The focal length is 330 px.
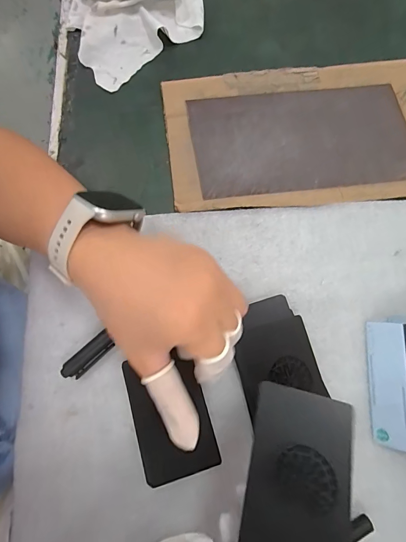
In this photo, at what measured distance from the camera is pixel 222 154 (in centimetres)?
28.6

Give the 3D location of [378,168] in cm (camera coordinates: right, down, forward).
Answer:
(15.6, -9.4, 29.0)

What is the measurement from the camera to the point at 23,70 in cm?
110.2

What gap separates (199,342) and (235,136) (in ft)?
0.62

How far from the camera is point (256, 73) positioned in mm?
292

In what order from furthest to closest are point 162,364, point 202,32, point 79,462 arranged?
point 202,32 → point 79,462 → point 162,364

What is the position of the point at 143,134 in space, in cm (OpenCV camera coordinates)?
(-5.6, -13.1, 29.4)

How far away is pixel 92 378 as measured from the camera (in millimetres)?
278

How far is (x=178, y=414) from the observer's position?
215 millimetres

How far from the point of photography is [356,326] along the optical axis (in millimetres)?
286

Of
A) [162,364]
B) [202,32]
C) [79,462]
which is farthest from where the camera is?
[202,32]

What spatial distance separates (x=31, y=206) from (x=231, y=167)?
166mm

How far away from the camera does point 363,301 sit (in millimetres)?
287

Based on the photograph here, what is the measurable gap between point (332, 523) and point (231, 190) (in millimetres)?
221

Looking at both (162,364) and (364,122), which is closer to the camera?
(162,364)

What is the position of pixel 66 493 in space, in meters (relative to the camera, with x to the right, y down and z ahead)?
(-0.099, 0.153, 0.271)

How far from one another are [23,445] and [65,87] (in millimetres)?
306

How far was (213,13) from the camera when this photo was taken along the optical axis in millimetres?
298

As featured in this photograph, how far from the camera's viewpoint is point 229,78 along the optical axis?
290 mm

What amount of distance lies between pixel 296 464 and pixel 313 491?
1.3 centimetres

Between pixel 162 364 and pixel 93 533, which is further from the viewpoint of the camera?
pixel 93 533

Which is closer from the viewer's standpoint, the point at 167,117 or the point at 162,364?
the point at 162,364

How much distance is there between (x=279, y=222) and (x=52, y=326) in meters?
0.21
